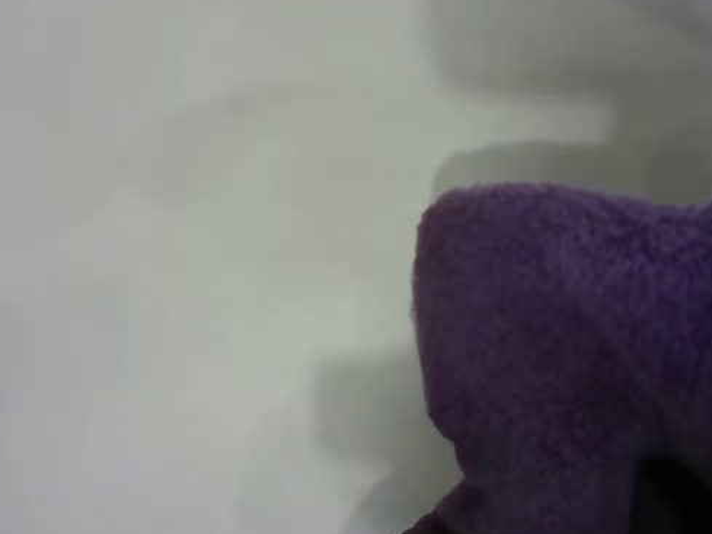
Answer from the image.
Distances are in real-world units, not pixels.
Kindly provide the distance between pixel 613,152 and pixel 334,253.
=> 6.3 centimeters.
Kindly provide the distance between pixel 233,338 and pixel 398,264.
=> 4.2 centimeters.
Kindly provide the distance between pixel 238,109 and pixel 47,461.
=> 9.6 centimeters.
